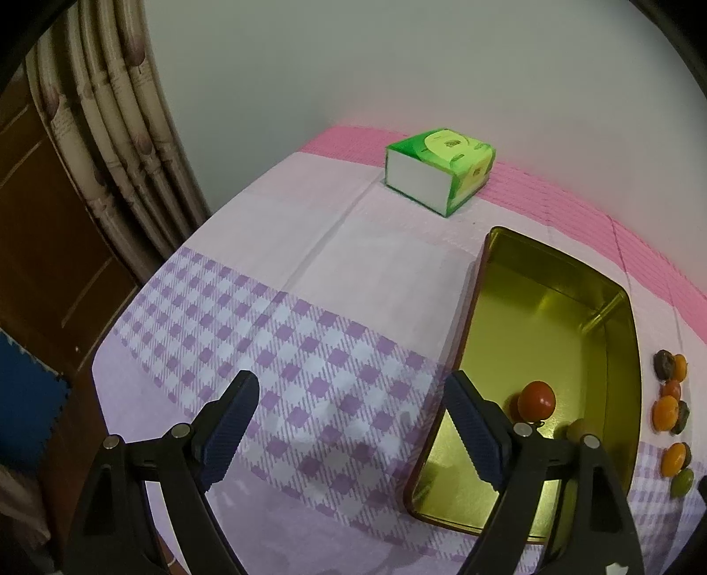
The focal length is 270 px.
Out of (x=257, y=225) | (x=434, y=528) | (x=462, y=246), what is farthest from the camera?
(x=257, y=225)

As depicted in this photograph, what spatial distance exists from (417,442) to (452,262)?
0.558ft

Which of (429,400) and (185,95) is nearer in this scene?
(429,400)

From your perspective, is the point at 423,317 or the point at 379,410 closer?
the point at 379,410

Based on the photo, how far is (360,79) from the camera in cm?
37.8

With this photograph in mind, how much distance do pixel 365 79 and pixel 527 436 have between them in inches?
21.43

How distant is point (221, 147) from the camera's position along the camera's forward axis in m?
0.674

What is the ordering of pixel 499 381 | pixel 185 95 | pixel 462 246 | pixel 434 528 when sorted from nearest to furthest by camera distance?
1. pixel 434 528
2. pixel 499 381
3. pixel 462 246
4. pixel 185 95

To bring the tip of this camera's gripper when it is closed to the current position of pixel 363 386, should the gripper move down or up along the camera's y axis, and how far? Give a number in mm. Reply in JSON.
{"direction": "down", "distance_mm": 27}

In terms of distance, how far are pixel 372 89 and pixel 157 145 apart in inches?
30.66

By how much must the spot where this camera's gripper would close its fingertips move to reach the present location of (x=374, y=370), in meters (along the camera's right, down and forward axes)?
(0.017, 0.016, 0.066)

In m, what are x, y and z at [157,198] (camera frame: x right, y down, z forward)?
(-0.716, -0.376, 0.762)

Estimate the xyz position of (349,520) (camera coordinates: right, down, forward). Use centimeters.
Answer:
(-0.2, 14.4, 13.6)

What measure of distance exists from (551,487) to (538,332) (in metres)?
0.139

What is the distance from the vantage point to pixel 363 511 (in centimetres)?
14.0

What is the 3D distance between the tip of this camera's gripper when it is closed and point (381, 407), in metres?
0.068

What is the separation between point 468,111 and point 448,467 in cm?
48.7

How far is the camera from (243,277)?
0.254m

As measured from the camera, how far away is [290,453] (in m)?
0.163

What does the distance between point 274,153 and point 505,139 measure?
545 millimetres

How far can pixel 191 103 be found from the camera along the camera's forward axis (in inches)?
22.13

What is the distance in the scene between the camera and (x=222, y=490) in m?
0.145

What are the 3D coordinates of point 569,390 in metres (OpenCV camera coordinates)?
(0.189, 0.078, 0.171)

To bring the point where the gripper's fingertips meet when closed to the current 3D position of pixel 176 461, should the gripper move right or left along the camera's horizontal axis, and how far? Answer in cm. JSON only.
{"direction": "left", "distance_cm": 4.9}

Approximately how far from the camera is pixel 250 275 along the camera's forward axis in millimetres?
255

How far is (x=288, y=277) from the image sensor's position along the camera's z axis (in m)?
0.250

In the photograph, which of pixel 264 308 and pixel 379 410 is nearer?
pixel 379 410
